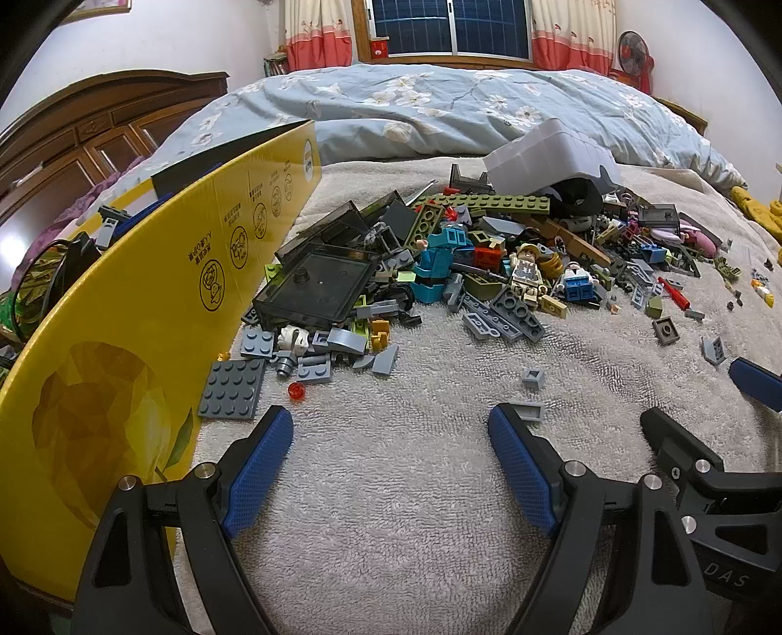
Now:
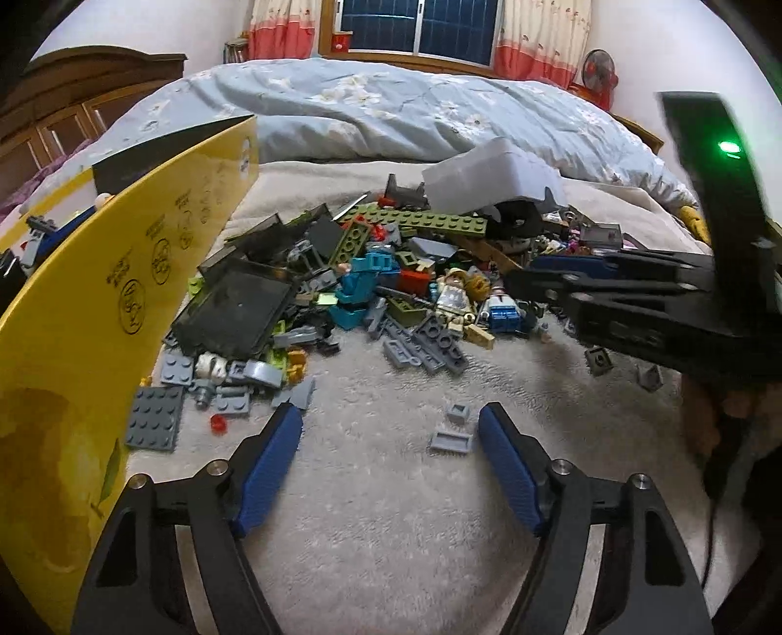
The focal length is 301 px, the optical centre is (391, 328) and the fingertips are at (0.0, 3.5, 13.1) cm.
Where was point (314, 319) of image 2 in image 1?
[394, 294]
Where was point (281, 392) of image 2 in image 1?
[364, 359]
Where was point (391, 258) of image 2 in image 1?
[465, 235]
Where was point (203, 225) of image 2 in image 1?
[275, 219]
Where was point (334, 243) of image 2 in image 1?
[408, 226]
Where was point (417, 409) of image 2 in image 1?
[497, 379]
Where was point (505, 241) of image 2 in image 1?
[568, 219]
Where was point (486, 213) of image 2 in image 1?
[547, 193]
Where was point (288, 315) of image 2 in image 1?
[369, 290]
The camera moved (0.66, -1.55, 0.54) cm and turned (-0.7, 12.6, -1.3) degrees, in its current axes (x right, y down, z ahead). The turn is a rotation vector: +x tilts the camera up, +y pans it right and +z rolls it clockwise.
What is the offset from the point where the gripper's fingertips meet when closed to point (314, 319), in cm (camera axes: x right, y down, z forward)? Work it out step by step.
In image 1: (394, 294)
Lens distortion: small
Corrected for the turn = (394, 294) rotated by (0.7, -12.6, 1.3) degrees = (328, 289)
Parallax in y = 289 - 319 = -30 px
Pixels from centre = 289 - 328 = -39 px
Depth = (focal length * move down - pixels from centre * move ahead) / parallax = (301 * (-1.55) - (-39) * 0.54) / (-30) = (-466.55 - (-21.06)) / (-30) = -445.49 / (-30) = 14.8 cm
Right of the camera = (x - centre x) * depth / focal length = (314 - 391) * 14.8 / 301 = -3.8 cm
Down from the camera = (y - centre y) * depth / focal length = (319 - 328) * 14.8 / 301 = -0.4 cm
Offset = (right, down, depth) - fingertips = (-3.8, -0.4, 14.8) - (0.0, 3.5, 13.1) = (-3.8, -3.9, 1.7) cm
Would the fingertips close on that exact spot? no
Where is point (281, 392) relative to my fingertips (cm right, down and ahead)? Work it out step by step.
In image 1: (364, 359)
Lens distortion: too large to triangulate
Depth ≈ 12.2 cm
Right of the camera ≈ -4.7 cm
Down from the camera ≈ 2.7 cm
Offset = (right, down, depth) - fingertips = (-4.7, 2.7, 12.2) - (0.0, 3.5, 13.1) = (-4.7, -0.8, -0.9) cm
Would the fingertips close on that exact spot? maybe
